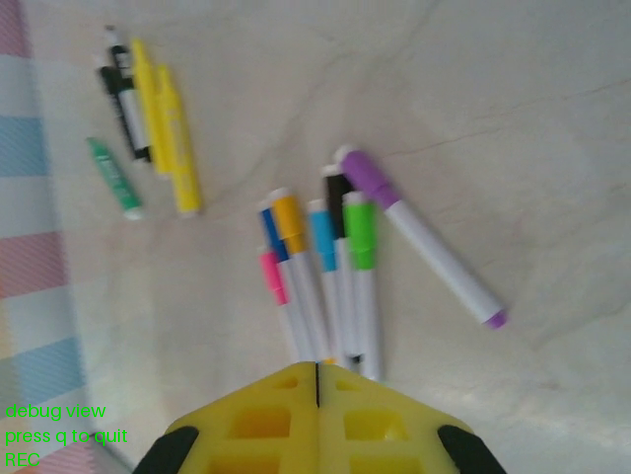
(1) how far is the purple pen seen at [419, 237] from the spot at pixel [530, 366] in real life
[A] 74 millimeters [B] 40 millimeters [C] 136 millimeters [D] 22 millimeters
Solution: [A] 74 millimeters
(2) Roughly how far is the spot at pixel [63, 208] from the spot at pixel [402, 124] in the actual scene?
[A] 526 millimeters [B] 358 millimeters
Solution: [A] 526 millimeters
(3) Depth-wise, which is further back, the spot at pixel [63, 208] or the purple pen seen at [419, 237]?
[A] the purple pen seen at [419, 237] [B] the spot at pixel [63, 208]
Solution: [B] the spot at pixel [63, 208]
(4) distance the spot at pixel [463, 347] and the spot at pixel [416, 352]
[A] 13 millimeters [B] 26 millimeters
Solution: [B] 26 millimeters
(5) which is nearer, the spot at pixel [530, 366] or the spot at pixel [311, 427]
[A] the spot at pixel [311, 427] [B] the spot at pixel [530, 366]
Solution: [A] the spot at pixel [311, 427]
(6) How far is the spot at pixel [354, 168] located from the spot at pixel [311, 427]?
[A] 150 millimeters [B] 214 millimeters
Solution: [A] 150 millimeters
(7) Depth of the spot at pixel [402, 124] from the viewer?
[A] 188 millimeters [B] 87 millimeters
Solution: [A] 188 millimeters
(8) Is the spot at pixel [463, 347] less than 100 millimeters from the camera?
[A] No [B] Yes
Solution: [A] No
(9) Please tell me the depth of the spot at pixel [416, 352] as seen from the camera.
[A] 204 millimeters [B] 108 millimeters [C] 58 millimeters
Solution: [A] 204 millimeters
